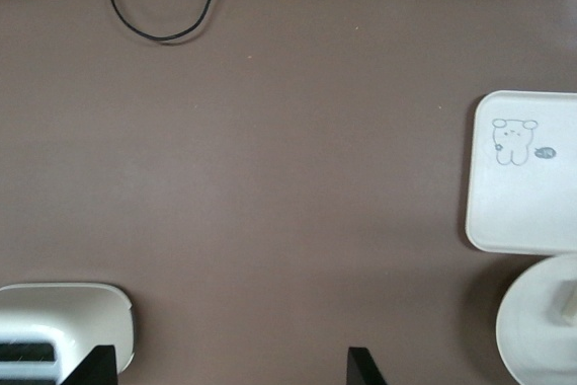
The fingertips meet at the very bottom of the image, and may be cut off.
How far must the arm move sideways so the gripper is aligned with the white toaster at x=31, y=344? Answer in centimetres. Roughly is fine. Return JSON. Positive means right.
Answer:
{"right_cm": -26}
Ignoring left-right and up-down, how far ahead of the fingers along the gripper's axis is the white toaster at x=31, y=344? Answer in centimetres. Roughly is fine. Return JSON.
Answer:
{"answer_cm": 30}
